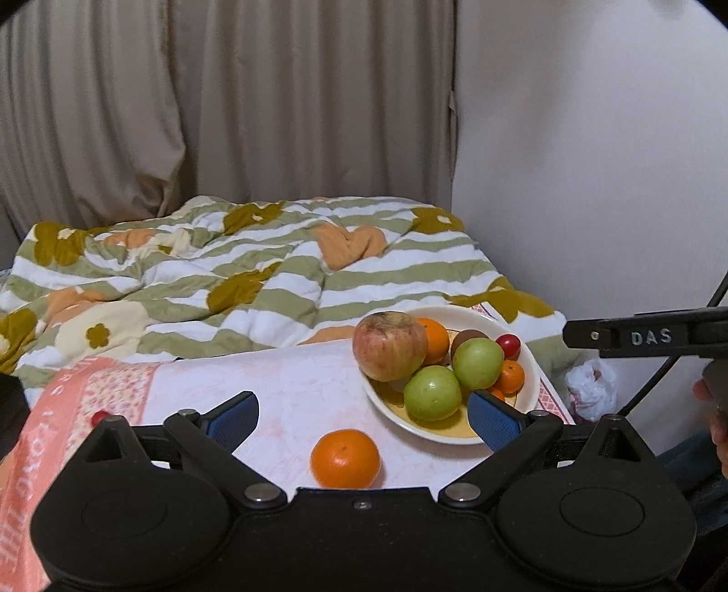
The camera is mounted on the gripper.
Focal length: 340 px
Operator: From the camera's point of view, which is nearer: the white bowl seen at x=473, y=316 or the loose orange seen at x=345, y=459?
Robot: The loose orange.
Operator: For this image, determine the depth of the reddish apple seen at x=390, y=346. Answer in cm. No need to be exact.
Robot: 30 cm.
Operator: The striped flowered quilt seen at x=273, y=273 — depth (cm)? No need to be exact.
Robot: 81 cm.
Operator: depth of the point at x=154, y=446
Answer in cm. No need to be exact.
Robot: 8 cm.
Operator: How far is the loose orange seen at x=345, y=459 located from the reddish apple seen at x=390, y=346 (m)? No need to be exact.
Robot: 0.10 m.
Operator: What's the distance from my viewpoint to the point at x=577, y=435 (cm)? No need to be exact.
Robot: 9 cm.
